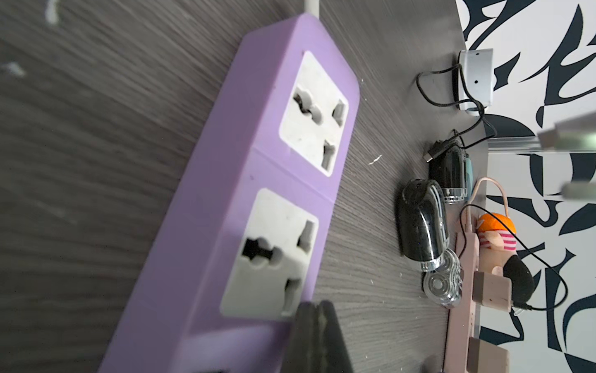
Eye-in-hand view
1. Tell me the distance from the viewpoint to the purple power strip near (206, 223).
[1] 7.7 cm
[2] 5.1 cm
1
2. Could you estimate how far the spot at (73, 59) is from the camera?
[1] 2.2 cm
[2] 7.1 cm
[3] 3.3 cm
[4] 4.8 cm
2
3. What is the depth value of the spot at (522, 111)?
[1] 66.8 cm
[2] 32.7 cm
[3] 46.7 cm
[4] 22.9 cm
1
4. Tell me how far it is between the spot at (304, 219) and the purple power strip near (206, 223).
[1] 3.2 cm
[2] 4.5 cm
1
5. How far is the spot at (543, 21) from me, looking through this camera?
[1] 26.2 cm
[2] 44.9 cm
2
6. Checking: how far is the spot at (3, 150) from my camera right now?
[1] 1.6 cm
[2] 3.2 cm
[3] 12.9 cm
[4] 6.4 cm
4
